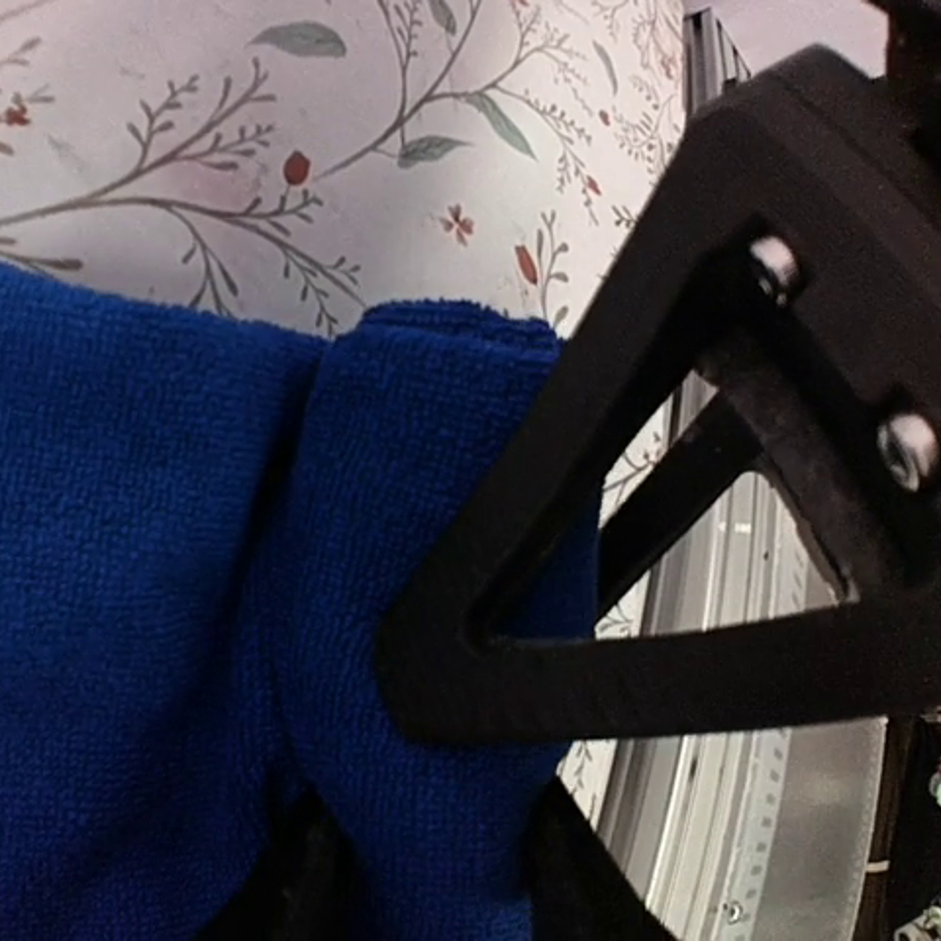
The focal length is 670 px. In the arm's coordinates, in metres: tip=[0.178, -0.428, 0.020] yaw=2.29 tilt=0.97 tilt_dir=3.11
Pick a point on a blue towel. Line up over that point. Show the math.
Blue towel: pixel (120, 530)
Going straight down, the gripper lands at: (356, 775)
Error right in the image ≈ -0.046 m
Error up in the image ≈ 0.039 m
Image right, in the arm's axes = (cos(yaw), sin(yaw)) = (cos(2.29), sin(2.29)) = (-0.659, 0.752)
Image up, in the arm's axes = (-sin(yaw), cos(yaw)) = (-0.752, -0.659)
Move = error right × image right + error up × image up = -0.046 × (-0.659, 0.752) + 0.039 × (-0.752, -0.659) = (0.001, -0.060) m
Target = tip + move = (0.178, -0.428) + (0.001, -0.060) = (0.179, -0.488) m
Distance to move = √(0.001² + (-0.060)²) = 0.060 m
Already lined up (within 0.02 m)? 0.060 ≥ 0.02, so no
